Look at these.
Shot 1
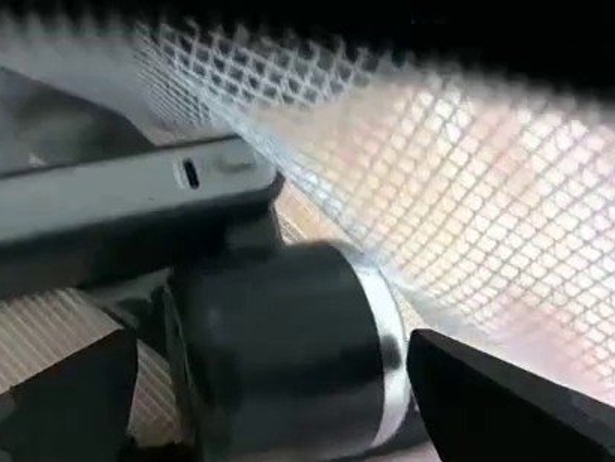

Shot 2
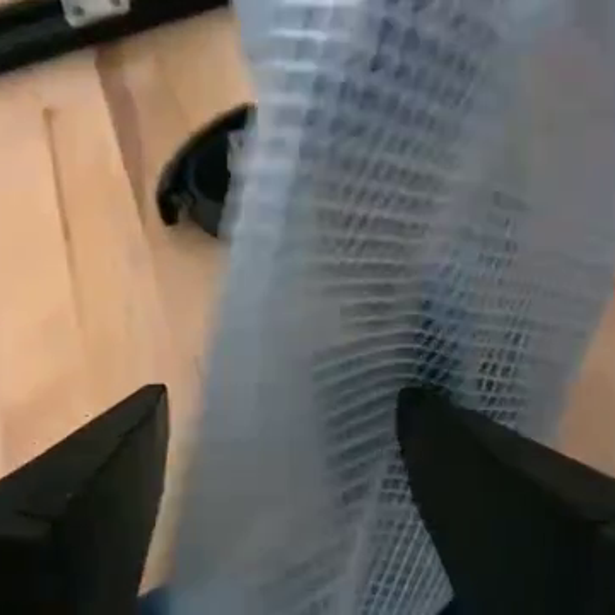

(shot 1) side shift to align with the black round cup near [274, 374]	4mm left.
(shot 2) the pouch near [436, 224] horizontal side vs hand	Right.
